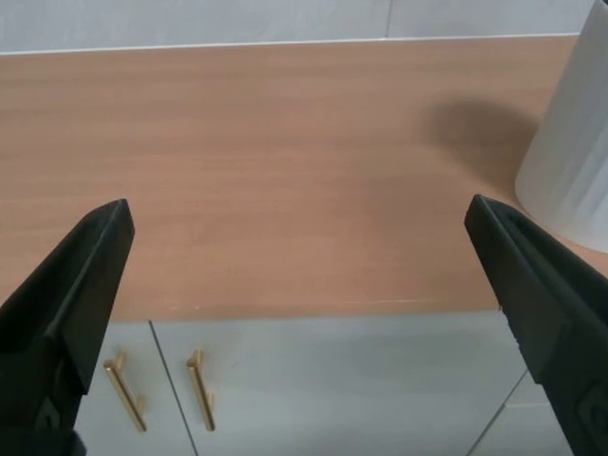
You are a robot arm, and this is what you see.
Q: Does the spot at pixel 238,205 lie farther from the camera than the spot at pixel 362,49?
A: No.
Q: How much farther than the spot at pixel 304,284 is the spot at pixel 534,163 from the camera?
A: Approx. 7 centimeters.
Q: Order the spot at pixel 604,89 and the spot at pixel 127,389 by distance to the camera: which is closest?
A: The spot at pixel 604,89.
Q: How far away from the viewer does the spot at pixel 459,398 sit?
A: Approx. 56 centimeters.
